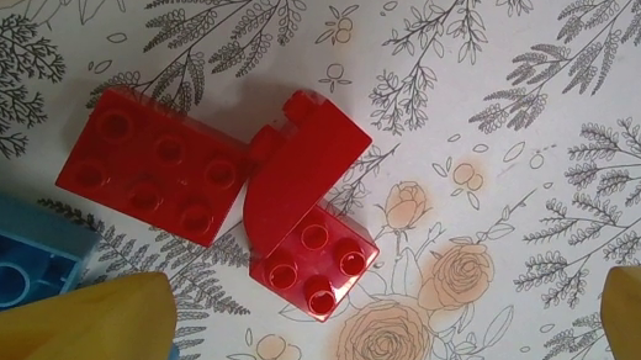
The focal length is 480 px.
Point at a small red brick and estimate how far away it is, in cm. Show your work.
Position in the image: (316, 260)
Endpoints: (281, 296), (343, 217)
Size in pixels = √((343 - 281)² + (296 - 217)²) = 100 px
Real size ≈ 3.3 cm
Distance from the camera = focal length · real size / size in pixels = 480 · 3.3 / 100 = 15.8 cm
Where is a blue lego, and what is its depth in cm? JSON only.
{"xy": [17, 269], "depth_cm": 13.4}
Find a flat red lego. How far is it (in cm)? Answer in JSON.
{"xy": [153, 168], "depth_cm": 14.2}
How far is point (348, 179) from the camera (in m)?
0.18
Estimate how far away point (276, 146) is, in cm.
14.3
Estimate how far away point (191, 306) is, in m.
0.17
